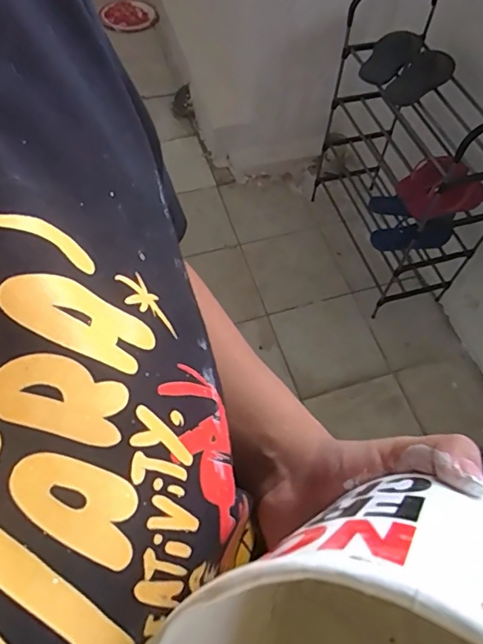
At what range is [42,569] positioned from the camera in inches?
5.47

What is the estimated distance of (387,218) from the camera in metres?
1.523

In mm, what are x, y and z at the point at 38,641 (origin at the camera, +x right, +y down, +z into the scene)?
(-51, 80, 137)

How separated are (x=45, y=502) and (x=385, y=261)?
161.5cm

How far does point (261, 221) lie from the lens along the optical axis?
1.829m

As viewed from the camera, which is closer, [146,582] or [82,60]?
[146,582]

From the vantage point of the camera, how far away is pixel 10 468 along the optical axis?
13.9 cm

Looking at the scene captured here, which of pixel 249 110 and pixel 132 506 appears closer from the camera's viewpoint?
pixel 132 506

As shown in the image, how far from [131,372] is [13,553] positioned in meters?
0.055

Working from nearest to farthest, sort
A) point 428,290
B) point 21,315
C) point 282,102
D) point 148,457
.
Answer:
point 21,315 < point 148,457 < point 428,290 < point 282,102

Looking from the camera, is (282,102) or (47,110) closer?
(47,110)

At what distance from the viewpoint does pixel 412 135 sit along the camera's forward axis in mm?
1365

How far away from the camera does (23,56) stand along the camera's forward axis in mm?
157

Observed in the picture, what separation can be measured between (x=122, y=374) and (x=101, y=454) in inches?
0.92

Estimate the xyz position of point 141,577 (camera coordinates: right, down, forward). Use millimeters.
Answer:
(-29, 74, 156)

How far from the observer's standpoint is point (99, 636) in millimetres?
146

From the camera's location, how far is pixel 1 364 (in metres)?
0.138

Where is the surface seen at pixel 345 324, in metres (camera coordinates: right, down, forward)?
(0.328, 0.003, 1.573)

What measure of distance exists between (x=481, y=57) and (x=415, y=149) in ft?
1.001

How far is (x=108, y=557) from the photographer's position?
14.8cm

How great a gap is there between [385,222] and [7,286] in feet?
4.979

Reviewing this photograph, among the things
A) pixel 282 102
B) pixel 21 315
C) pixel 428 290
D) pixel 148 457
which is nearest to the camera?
pixel 21 315

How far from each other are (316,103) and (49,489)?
183.5 centimetres
